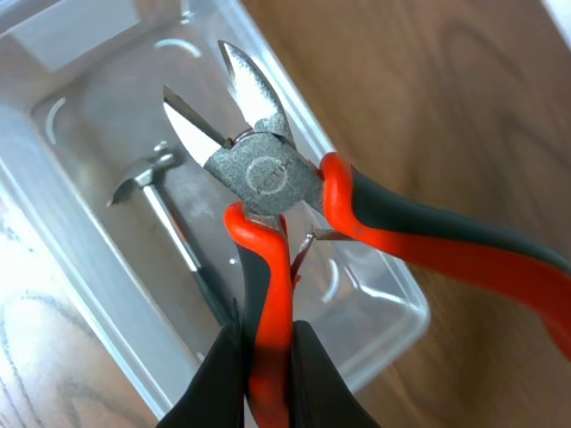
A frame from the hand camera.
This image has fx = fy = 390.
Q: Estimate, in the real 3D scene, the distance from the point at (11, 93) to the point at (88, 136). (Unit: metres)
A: About 0.063 meters.
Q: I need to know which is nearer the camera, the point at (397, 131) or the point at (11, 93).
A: The point at (11, 93).
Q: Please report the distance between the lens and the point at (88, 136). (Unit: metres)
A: About 0.314 meters.
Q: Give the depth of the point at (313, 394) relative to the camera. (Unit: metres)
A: About 0.063 meters.
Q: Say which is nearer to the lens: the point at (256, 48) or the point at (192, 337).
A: The point at (256, 48).
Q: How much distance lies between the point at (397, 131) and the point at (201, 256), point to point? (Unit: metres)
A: About 0.215 meters.
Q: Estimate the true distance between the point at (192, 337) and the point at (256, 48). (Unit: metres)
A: About 0.238 meters.
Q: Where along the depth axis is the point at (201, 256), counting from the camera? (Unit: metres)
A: About 0.332 meters.
